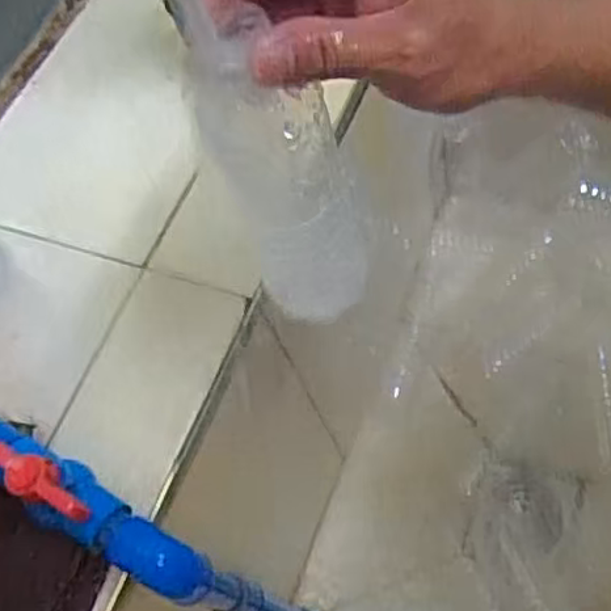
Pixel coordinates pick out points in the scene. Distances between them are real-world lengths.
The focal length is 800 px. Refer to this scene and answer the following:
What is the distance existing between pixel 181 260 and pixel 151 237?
3.0 cm

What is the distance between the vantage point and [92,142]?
0.605m

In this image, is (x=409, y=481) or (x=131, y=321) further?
(x=409, y=481)

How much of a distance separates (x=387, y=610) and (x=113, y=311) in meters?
0.433

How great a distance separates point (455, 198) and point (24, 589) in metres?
0.586

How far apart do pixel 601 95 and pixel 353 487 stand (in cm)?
59.0

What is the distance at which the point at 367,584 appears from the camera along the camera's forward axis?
0.802 m

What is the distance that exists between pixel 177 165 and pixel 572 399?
0.490 metres

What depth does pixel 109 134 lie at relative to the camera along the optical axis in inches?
24.02

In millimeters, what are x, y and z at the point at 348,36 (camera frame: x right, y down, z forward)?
(17, -104, 304)

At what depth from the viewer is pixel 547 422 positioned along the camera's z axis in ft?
2.701

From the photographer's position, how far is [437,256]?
35.42 inches

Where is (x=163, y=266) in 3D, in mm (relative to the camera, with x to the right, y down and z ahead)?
(-89, -26, 536)

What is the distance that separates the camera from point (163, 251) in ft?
1.767

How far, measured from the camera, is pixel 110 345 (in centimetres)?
52.7

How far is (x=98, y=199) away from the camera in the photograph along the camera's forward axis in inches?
22.76

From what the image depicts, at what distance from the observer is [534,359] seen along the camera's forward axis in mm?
829

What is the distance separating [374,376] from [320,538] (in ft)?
0.580

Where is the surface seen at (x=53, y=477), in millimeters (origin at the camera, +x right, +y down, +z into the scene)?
(-120, 83, 414)

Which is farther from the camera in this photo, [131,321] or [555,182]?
[555,182]
